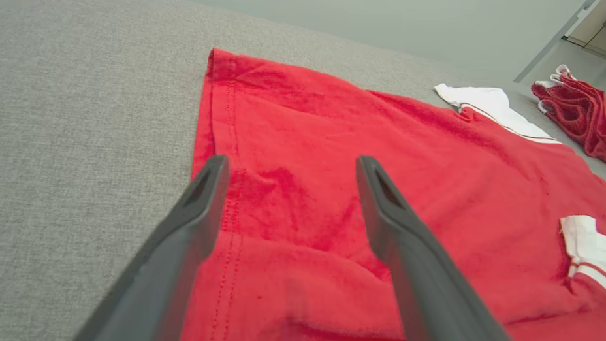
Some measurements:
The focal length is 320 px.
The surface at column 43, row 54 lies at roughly 20.4 cm from the camera.
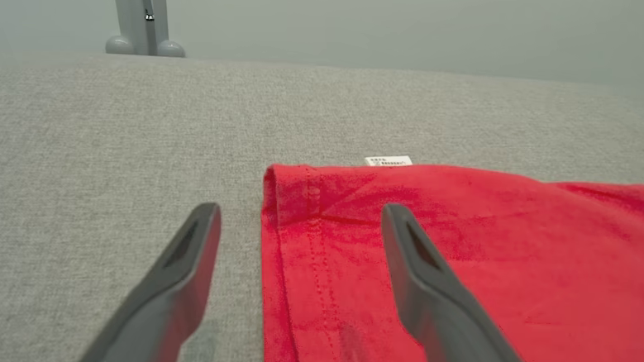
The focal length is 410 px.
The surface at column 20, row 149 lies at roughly 17.7 cm from the camera.
